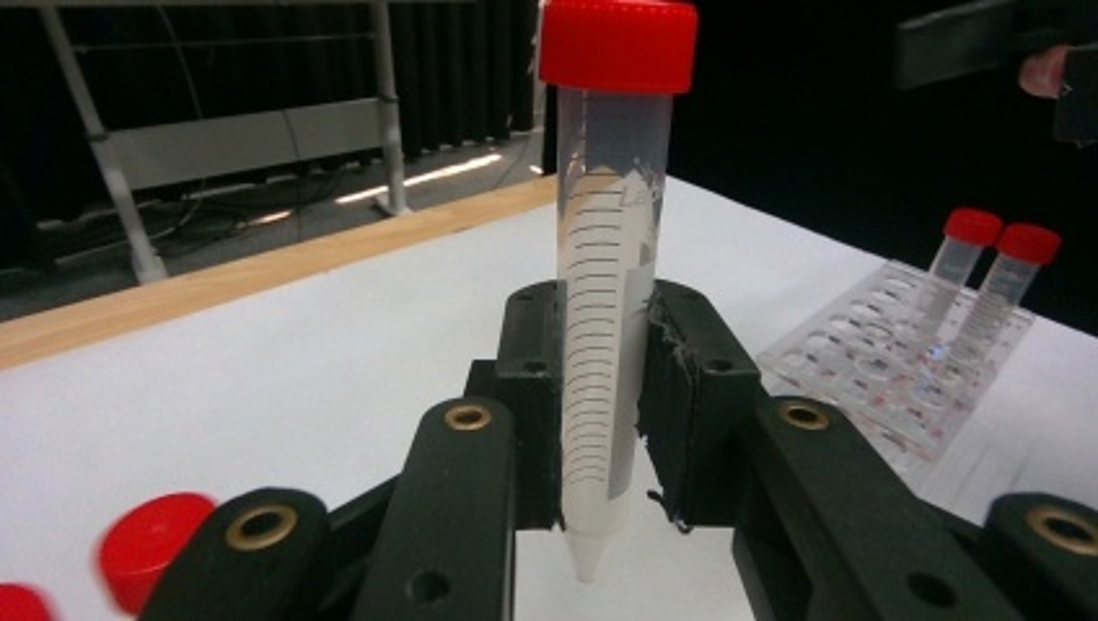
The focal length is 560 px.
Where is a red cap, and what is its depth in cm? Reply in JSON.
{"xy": [617, 45], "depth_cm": 6.6}
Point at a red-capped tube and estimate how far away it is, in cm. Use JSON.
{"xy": [609, 260], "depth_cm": 7.9}
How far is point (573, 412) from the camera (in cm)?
9.4
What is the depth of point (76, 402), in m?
0.306
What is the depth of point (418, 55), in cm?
218.1
